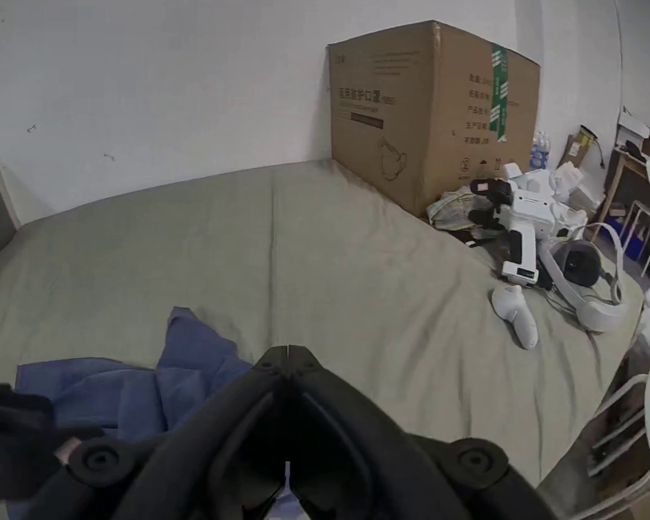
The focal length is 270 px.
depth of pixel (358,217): 67.5 cm
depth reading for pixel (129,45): 57.2 cm
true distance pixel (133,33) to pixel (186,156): 53.8 cm
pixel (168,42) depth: 63.1 cm
